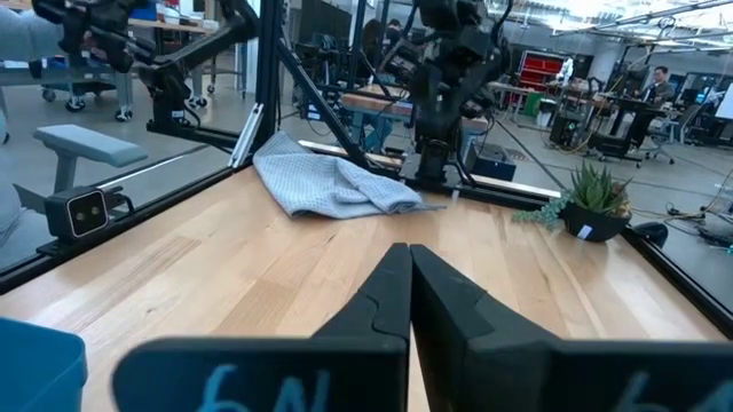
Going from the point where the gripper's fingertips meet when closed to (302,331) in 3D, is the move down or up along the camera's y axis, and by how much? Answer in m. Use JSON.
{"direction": "down", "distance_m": 0.097}

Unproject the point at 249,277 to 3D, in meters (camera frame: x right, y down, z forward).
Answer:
(-0.127, 0.078, 0.405)

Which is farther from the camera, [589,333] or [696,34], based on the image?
[696,34]

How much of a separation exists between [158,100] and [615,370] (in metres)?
0.949

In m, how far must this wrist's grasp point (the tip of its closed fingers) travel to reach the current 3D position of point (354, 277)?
0.335

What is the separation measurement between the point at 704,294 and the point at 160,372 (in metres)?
0.650

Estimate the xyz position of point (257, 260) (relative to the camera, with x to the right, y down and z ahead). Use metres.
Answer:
(-0.128, 0.064, 0.438)

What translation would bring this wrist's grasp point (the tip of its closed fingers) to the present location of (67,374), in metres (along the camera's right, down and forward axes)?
(-0.171, 0.072, 0.089)

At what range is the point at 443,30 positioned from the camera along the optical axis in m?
0.572

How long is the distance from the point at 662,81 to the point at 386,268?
5580 millimetres

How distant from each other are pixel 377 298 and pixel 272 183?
23.18 inches

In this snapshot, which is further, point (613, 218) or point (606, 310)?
point (613, 218)

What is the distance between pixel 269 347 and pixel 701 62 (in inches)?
228.38

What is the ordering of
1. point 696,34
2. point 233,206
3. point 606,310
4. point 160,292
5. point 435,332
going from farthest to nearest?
point 696,34
point 233,206
point 606,310
point 160,292
point 435,332

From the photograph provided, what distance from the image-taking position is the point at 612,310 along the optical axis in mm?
449

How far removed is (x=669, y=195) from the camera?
12.731 ft

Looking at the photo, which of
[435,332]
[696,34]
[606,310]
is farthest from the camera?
[696,34]

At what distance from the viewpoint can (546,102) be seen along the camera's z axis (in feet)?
14.693

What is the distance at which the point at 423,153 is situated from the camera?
750 millimetres

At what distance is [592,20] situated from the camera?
4.261 metres

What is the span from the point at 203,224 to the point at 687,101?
5.562 meters

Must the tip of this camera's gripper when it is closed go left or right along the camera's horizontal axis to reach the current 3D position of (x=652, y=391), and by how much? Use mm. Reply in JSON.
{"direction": "right", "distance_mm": 18}

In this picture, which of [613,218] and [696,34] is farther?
[696,34]

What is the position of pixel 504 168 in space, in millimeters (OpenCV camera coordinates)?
(808, -216, 2185)

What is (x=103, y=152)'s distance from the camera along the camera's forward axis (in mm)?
770

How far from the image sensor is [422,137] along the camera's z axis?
74.2 centimetres

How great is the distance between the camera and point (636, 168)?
439.6 centimetres
